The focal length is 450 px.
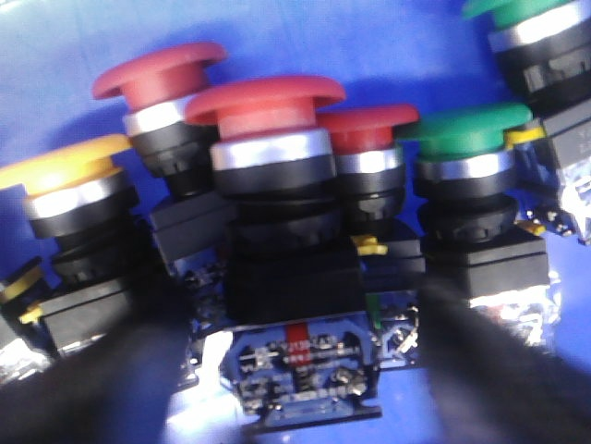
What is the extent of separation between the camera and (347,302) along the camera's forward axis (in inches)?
3.91

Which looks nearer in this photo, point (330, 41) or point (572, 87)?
point (572, 87)

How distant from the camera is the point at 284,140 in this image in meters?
0.10

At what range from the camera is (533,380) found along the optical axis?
7.1 centimetres

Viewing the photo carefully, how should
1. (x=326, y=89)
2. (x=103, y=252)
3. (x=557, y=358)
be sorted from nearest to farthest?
(x=557, y=358) → (x=326, y=89) → (x=103, y=252)

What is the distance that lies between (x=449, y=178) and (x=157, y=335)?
0.09 metres

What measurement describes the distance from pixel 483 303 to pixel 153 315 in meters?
0.09

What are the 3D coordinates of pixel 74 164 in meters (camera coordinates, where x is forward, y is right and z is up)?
(0.117, -0.057, 0.010)

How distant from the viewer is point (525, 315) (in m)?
0.13

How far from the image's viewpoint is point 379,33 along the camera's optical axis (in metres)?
0.15

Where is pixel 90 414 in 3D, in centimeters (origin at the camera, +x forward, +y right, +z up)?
(6.4, -2.9, -3.0)

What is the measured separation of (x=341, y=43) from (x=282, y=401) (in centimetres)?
10.8

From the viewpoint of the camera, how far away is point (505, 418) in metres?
0.07

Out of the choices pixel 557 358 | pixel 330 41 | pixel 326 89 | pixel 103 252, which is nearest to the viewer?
pixel 557 358

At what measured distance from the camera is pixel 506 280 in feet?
0.43

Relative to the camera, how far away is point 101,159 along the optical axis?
0.12 meters

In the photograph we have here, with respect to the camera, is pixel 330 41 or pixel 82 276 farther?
pixel 330 41

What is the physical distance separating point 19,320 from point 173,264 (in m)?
0.04

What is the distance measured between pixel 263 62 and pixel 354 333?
9.1 cm

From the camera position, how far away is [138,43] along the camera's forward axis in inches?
5.66

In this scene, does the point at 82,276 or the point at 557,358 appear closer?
the point at 557,358

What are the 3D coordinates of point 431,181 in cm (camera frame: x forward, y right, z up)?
(13.1, 3.9, 0.6)

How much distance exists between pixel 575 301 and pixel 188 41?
16.2cm
